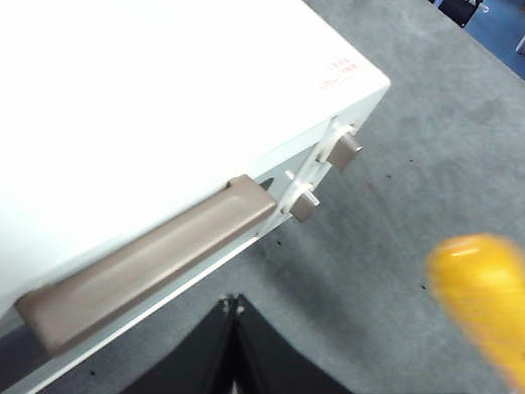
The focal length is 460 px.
L/R offset from the gripper to the corn @ [499, 308] (cm): 13.1 to the right
the corn @ [499, 308] forward separation from the jaw tips along the gripper's axis (cm): 9.4
